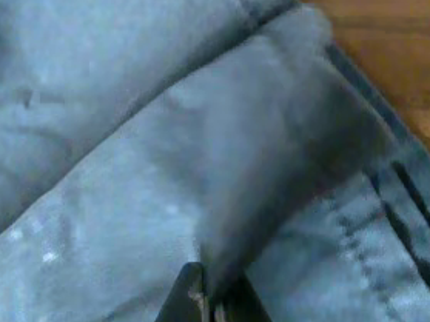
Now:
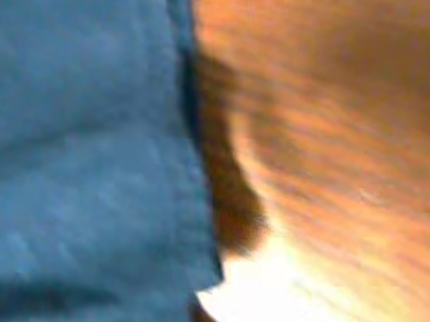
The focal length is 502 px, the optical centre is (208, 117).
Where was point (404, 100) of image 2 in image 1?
out of view
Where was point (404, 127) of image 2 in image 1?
out of view
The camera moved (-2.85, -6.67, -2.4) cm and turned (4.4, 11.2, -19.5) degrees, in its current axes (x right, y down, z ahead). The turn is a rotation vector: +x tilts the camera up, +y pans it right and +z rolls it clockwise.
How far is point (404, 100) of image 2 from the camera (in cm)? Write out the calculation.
Same point in image 1: out of view, so can't triangulate
Depth ≈ 15.7 cm
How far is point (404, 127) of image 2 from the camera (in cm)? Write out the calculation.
Same point in image 1: out of view, so can't triangulate
Depth ≈ 15.7 cm
